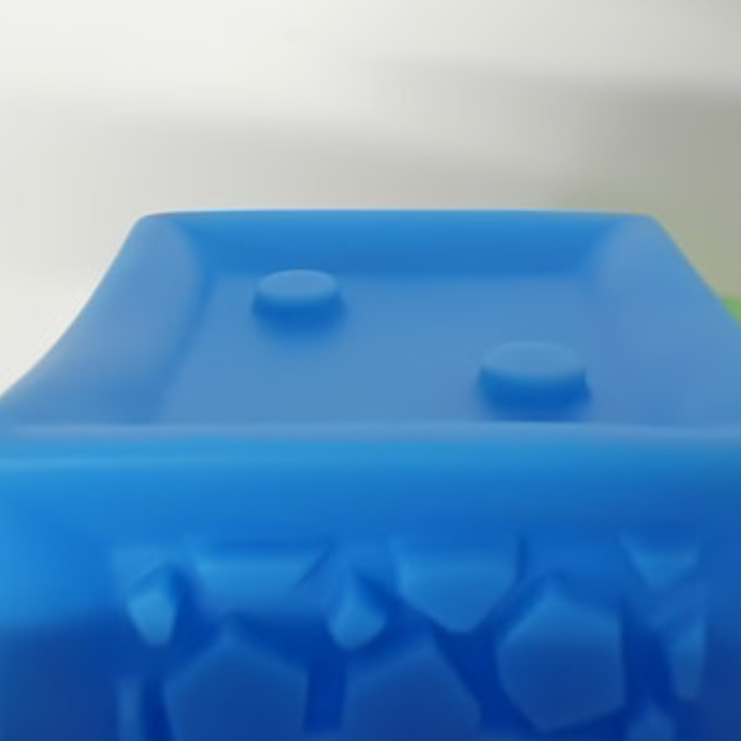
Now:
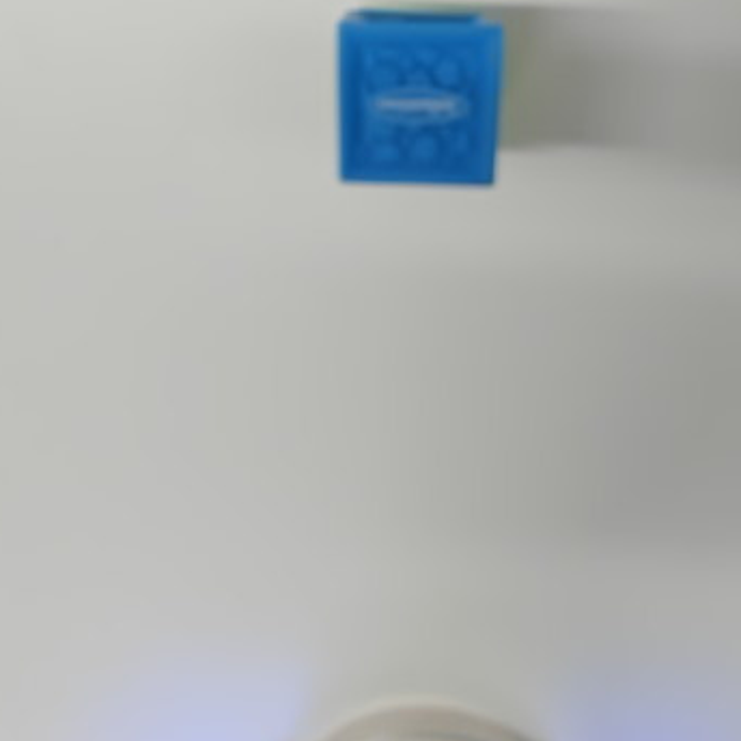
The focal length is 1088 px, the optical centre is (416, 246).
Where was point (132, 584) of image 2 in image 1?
out of view
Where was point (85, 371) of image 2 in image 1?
out of view
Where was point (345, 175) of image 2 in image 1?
out of view
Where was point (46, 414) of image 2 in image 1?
out of view
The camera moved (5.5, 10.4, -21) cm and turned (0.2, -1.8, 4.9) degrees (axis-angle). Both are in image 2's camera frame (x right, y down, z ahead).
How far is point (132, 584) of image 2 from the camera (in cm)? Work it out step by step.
Same point in image 1: out of view, so can't triangulate
Estimated depth ≈ 53.0 cm
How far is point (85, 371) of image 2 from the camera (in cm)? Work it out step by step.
Same point in image 1: out of view, so can't triangulate
Estimated depth ≈ 49.9 cm
